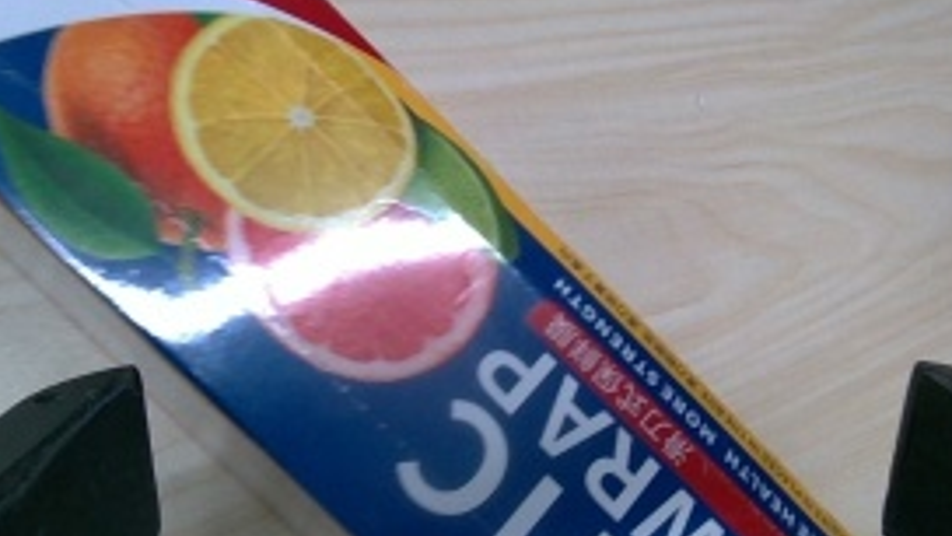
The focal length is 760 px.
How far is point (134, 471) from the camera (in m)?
0.09
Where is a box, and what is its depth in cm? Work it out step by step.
Pixel: (229, 173)
Edges: (274, 460), (519, 205)
Size in pixels = sqrt((519 - 274)^2 + (460 - 205)^2) = 354 px
Actual size: about 4.7 cm
Depth = focal length * actual size / size in pixels = 760 * 4.7 / 354 = 10.1 cm
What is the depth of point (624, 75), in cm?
18.9
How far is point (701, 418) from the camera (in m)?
0.10
